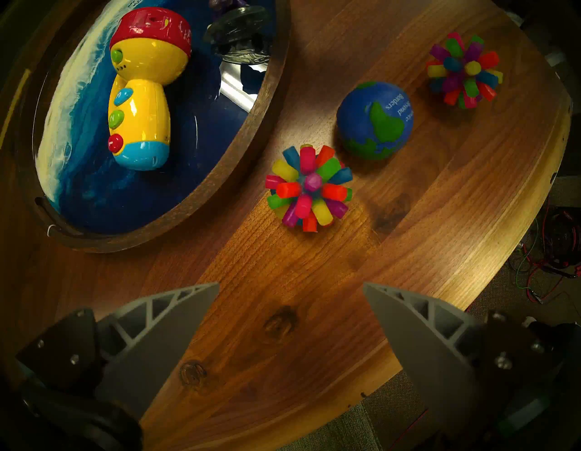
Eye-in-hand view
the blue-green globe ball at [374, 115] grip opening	6.0 centimeters
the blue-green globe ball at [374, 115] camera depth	15.4 centimeters
